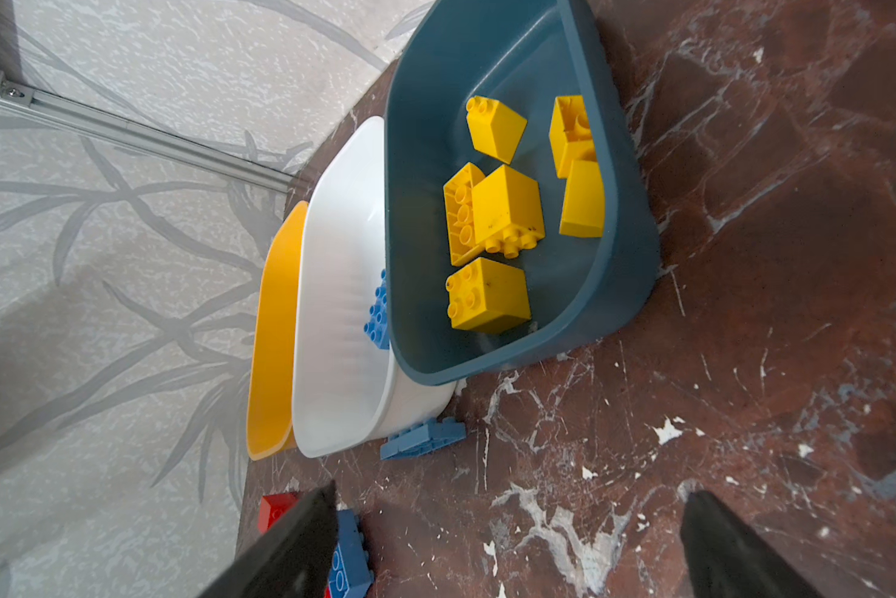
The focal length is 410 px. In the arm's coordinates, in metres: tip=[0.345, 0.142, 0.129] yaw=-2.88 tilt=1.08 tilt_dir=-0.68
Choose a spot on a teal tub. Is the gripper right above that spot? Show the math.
Teal tub: at (504, 31)
Spot straight below the gripper: (709, 467)
Error right in the image ~ -0.092 m
Error up in the image ~ 0.272 m
Image right, in the arm's axes = (cos(yaw), sin(yaw)) = (cos(-2.88), sin(-2.88)) = (-0.966, -0.259)
Image up, in the arm's axes = (-sin(yaw), cos(yaw)) = (0.259, -0.966)
Move = error right * image right + error up * image up = -0.092 * (-0.966, -0.259) + 0.272 * (0.259, -0.966) = (0.159, -0.239) m
Goal = tip + move = (0.345, 0.142) + (0.159, -0.239) = (0.504, -0.097) m
Distance to move = sqrt(0.159**2 + (-0.239)**2) = 0.287 m
Lined up (within 0.02 m)? 0.287 >= 0.02, so no
